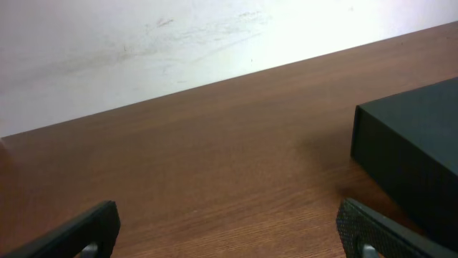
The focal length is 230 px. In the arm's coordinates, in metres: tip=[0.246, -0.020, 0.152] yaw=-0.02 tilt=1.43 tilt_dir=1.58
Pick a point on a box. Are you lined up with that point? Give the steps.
Box: at (404, 142)
Where the gripper would land if it went straight down: below the image
Error right in the image ≈ 0.155 m
Error up in the image ≈ 0.116 m
Image right, in the arm's axes = (cos(yaw), sin(yaw)) = (cos(-0.02), sin(-0.02)) = (1.000, -0.020)
Image up, in the arm's axes = (-sin(yaw), cos(yaw)) = (0.020, 1.000)
Move = error right × image right + error up × image up = 0.155 × (1.000, -0.020) + 0.116 × (0.020, 1.000) = (0.157, 0.113) m
Goal = tip + move = (0.246, -0.020) + (0.157, 0.113) = (0.403, 0.093) m
Length of the move = √(0.157² + 0.113²) = 0.193 m
Lined up (within 0.02 m)? 0.193 ≥ 0.02, so no
